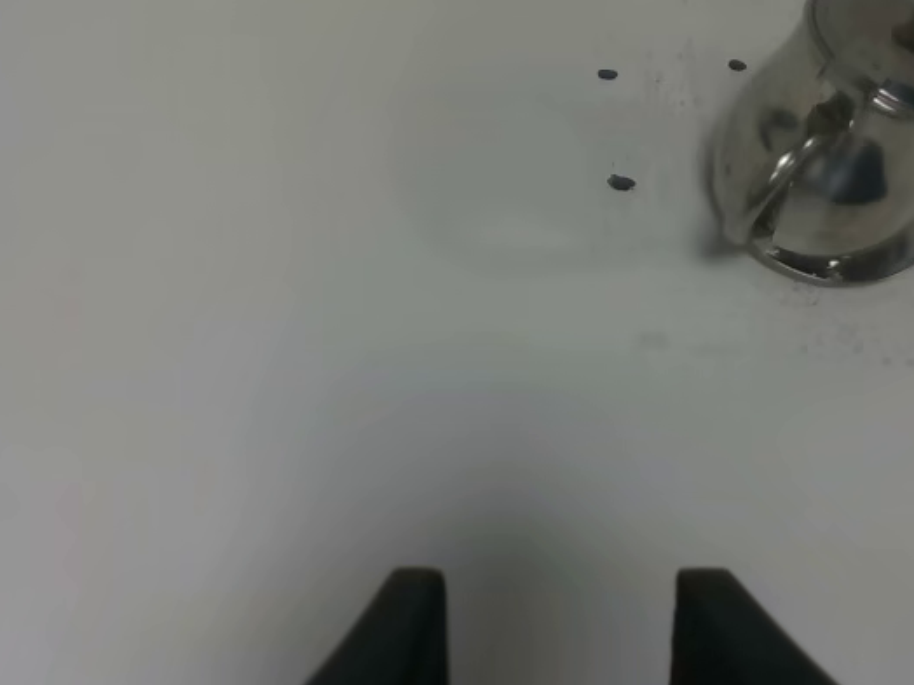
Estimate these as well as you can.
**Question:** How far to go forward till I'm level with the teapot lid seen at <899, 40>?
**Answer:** That'd be 27.1 cm.

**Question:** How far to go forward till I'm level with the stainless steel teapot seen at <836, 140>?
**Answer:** That'd be 26.8 cm.

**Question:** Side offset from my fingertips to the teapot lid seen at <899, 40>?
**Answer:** For the teapot lid seen at <899, 40>: 12.1 cm right.

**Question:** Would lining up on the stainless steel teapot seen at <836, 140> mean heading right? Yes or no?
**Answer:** Yes

